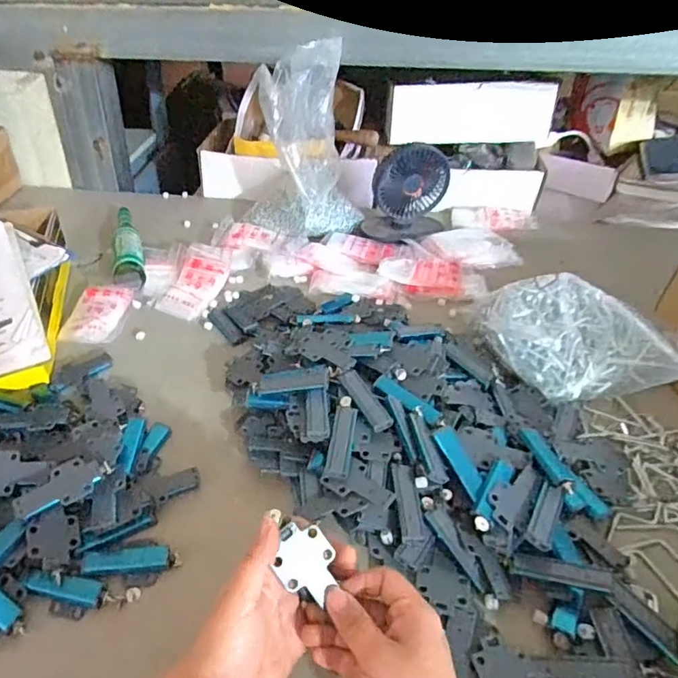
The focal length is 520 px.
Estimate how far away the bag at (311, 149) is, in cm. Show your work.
Opposite edges: (296, 46), (319, 237)
Real span ~ 31.4 cm
Span in the image = sqrt((319 - 296)**2 + (237 - 46)**2) = 192 px
Distance = focal length * real span / span in the image = 520 * 31.4 / 192 = 85.0 cm
